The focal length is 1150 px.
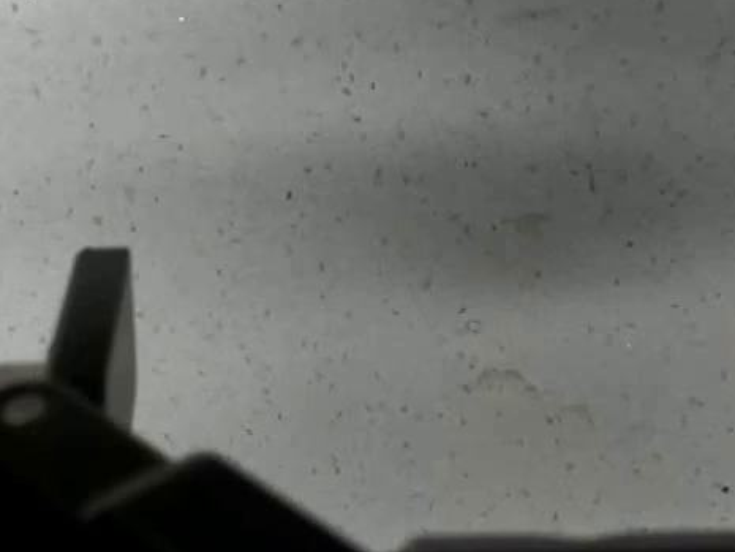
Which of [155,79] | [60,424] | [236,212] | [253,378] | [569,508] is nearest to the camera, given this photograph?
[60,424]

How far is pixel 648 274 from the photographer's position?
0.410 metres

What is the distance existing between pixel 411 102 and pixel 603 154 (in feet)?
0.216

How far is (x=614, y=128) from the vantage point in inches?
15.08

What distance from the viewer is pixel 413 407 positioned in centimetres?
42.6

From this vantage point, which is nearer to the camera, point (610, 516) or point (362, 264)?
point (362, 264)

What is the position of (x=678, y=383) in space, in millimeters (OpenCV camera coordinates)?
(108, 37, 432)

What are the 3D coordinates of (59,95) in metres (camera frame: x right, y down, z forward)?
(-0.099, -0.058, 0.358)

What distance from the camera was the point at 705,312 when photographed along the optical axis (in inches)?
16.48

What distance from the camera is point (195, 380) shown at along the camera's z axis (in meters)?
0.413

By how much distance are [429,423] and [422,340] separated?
0.035 metres

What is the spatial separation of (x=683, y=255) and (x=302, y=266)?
12.9cm

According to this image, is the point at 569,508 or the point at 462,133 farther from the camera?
the point at 569,508

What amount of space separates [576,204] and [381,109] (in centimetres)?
7.4

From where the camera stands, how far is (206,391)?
0.415m

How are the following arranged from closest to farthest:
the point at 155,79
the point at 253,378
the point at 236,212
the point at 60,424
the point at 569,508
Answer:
the point at 60,424 → the point at 155,79 → the point at 236,212 → the point at 253,378 → the point at 569,508

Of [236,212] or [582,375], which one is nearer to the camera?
[236,212]

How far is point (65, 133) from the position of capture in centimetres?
36.4

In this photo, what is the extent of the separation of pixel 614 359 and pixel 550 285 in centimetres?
3.9

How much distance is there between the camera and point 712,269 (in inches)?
16.19

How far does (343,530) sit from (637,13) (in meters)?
0.218

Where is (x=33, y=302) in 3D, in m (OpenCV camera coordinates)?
(-0.116, 0.010, 0.392)

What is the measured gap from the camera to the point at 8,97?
0.356 metres
